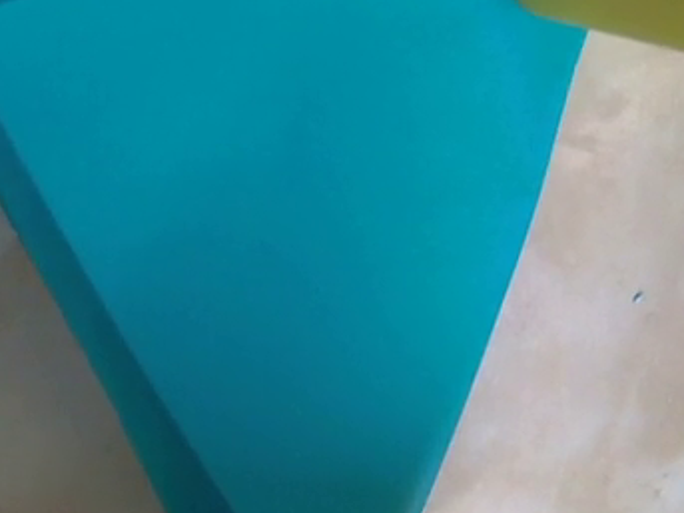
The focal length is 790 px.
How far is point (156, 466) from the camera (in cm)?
8.7
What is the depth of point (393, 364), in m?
0.092
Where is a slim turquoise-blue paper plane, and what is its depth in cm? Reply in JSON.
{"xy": [242, 78], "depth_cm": 7.7}
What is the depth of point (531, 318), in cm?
10.5
